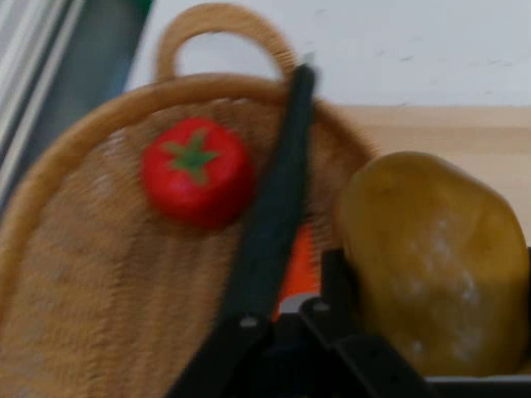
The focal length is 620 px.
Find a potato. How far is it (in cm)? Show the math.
Pixel: (438, 258)
Edges: (355, 270), (528, 258)
Apparent span = √((528 - 355)² + (270 - 258)²) = 173 px
Actual span ≈ 4.5 cm
Distance from the camera = focal length × actual span / apparent span = 620 × 4.5 / 173 = 16.1 cm
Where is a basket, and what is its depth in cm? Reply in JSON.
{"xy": [70, 254], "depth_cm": 43.8}
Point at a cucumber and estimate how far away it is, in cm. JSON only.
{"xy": [270, 224], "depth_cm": 37.2}
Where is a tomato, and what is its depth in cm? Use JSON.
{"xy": [195, 170], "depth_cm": 41.1}
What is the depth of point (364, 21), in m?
0.575
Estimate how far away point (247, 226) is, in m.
0.374
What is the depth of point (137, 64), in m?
0.560
